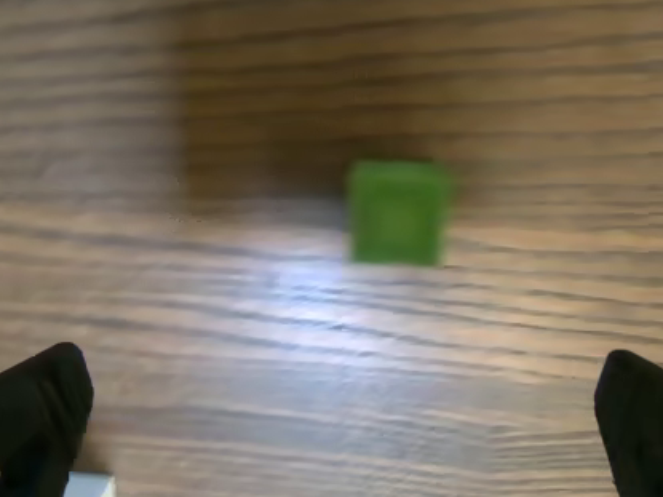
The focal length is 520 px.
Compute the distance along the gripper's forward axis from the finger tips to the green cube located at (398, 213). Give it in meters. Approximately 0.057 m.
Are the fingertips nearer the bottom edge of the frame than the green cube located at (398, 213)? Yes.
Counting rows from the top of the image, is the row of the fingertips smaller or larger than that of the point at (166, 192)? Larger.
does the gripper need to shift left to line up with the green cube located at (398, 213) No
